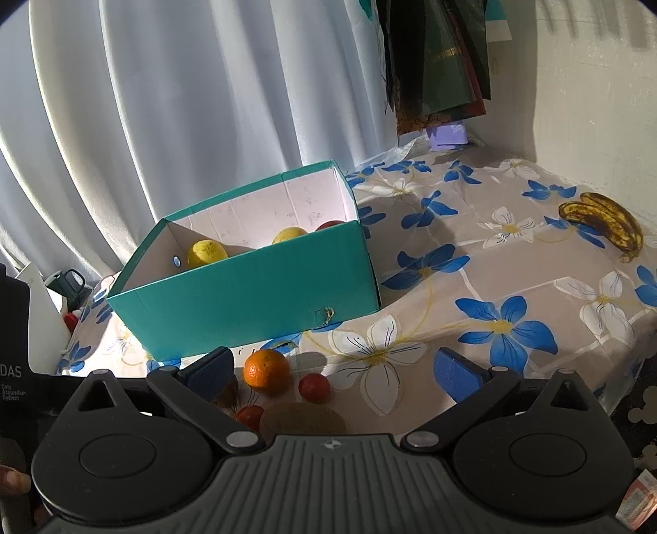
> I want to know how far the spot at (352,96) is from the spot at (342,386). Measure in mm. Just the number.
577
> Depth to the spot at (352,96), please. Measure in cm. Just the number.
57.5
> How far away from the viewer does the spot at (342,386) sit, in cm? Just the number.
25.8
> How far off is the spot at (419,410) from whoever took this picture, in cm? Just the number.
22.0
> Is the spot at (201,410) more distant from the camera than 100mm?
nope
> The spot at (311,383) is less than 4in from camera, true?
nope
